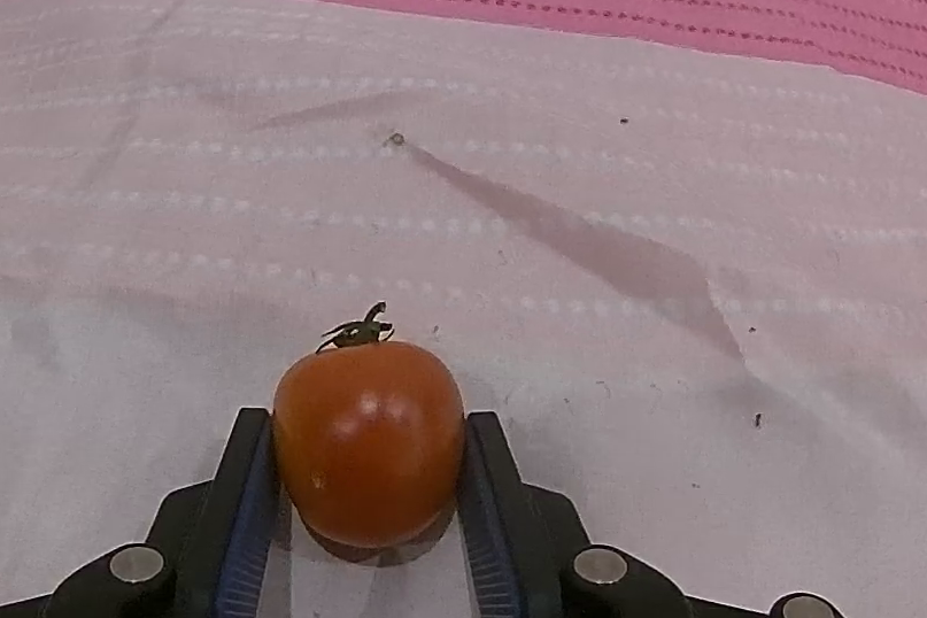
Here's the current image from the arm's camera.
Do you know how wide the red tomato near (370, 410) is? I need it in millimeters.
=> 32 millimeters
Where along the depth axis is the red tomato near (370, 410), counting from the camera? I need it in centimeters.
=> 10.2 centimeters
